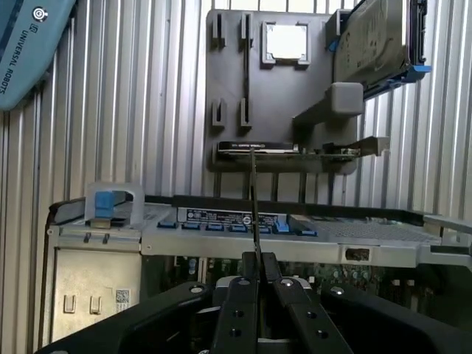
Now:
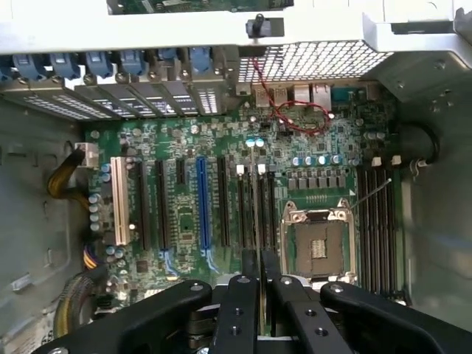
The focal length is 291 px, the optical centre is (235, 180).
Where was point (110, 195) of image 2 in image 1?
hidden
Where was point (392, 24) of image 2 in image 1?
[431, 246]
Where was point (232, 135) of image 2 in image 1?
hidden
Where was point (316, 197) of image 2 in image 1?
hidden
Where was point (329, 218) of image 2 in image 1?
hidden
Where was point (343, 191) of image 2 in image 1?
hidden
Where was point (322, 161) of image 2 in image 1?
[356, 276]
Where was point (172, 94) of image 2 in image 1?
hidden
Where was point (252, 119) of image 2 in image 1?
hidden
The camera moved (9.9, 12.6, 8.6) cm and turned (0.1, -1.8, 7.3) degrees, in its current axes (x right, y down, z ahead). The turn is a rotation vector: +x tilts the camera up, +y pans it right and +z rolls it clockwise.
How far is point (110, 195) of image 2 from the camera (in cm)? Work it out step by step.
Same point in image 1: hidden, so can't triangulate
Estimated depth: about 29.3 cm
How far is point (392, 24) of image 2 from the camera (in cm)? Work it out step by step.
Same point in image 1: (431, 246)
Lens distortion: small
With the camera's turn undone = (431, 246) rotated by (-0.1, 1.8, -7.3) degrees = (452, 221)
Parallax in y = 221 - 24 = 197 px
Pixels from centre = 221 - 180 = 41 px
Depth = (focal length * move down - pixels from centre * move ahead) / parallax = (291 * 12.6 - 41 * 8.6) / 197 = (3666.6 - 352.6) / 197 = 3314 / 197 = 16.8 cm
